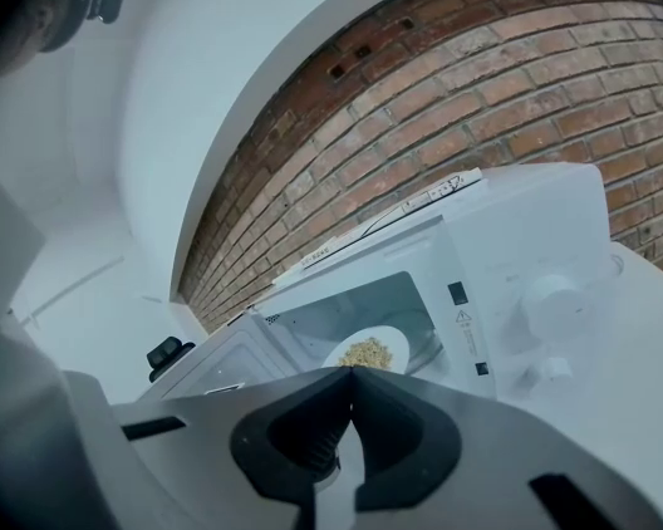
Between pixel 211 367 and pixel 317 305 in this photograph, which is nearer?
pixel 211 367

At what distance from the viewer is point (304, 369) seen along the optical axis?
1.129 feet

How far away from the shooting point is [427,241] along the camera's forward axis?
0.130 meters

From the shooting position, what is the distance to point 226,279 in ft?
3.269

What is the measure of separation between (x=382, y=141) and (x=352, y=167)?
93 millimetres

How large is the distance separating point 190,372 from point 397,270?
321mm

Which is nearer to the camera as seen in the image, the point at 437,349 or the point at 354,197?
the point at 437,349

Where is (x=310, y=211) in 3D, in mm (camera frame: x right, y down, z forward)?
(-60, -152, 537)

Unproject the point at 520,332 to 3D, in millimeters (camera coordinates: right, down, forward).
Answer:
(126, 45, 86)

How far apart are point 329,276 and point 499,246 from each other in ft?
0.498

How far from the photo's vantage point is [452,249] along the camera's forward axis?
0.401ft

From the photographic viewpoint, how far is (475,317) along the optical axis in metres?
0.131

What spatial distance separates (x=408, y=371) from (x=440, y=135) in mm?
441

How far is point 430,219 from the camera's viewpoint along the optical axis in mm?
123

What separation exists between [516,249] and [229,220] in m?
0.886

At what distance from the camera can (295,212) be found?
56.7 cm

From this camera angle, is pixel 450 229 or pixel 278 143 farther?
pixel 278 143

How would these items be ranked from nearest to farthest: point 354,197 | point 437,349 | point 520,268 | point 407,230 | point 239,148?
point 520,268 < point 407,230 < point 437,349 < point 354,197 < point 239,148

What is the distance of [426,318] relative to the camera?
1.103 feet

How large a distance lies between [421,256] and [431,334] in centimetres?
22.6

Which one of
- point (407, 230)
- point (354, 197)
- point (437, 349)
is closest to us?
point (407, 230)

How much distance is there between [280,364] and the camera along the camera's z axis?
0.326m

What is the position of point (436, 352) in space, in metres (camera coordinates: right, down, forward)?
(0.156, 0.133, 0.243)
